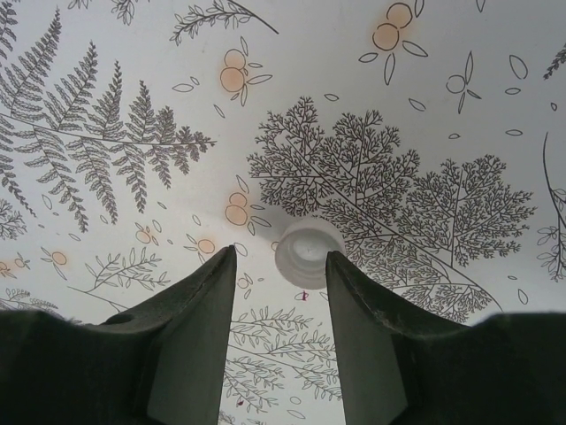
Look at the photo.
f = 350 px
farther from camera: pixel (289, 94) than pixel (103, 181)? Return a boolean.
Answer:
false
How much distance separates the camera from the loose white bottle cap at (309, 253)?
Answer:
roughly 6.4 in
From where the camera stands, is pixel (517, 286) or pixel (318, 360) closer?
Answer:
pixel (517, 286)
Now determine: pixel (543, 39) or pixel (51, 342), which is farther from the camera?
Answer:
pixel (543, 39)
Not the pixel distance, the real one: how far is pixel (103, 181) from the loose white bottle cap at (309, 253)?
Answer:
roughly 4.2 in
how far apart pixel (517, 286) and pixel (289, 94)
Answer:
roughly 5.2 in
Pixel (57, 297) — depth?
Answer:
roughly 8.0 in
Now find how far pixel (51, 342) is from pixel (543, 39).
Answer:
roughly 6.3 in
